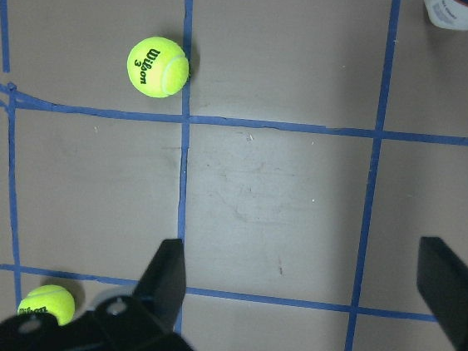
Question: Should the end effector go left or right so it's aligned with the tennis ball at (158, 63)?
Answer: Measured against the claw, the tennis ball at (158, 63) lies left.

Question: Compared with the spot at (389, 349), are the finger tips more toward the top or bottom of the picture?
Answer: The finger tips are nearer the top of the picture than the spot at (389, 349).

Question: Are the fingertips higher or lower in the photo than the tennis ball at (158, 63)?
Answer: In the photo, the fingertips appear lower than the tennis ball at (158, 63).

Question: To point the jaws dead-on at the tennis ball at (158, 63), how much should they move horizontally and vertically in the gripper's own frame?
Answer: Aligning the claw with the tennis ball at (158, 63) in the gripper's own frame takes 13.9 centimeters to the left and 7.6 centimeters up.

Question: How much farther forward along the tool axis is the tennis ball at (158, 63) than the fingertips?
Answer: The along-axis distance from the fingertips to the tennis ball at (158, 63) works out to 27.2 centimeters.

